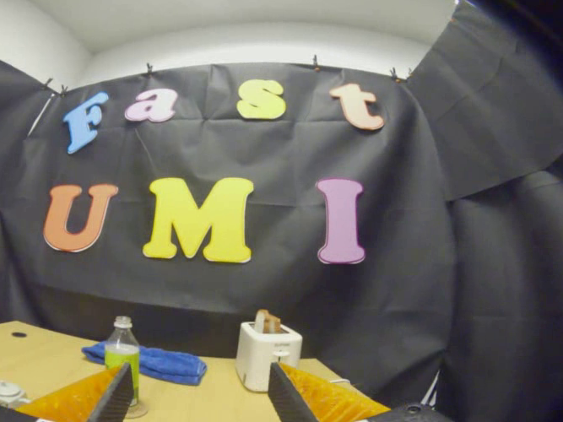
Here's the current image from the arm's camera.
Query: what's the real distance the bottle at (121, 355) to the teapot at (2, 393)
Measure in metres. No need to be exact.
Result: 0.22 m
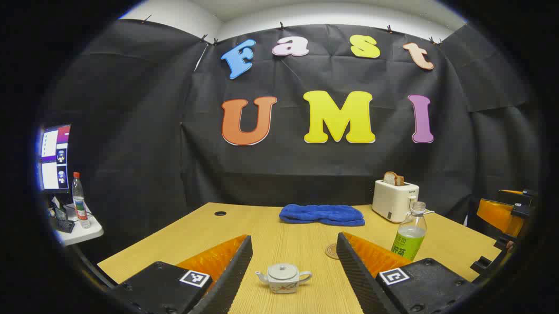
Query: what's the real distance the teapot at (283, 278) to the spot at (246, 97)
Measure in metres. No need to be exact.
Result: 0.91 m
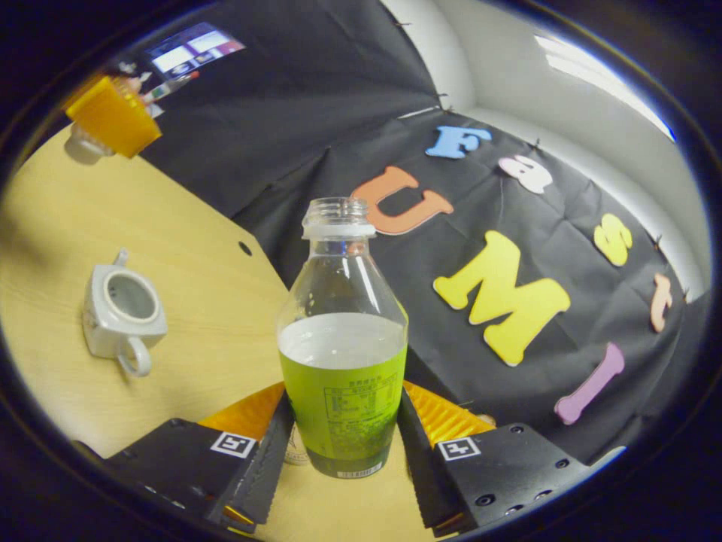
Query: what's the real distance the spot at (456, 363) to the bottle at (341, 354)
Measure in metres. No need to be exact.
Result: 0.56 m
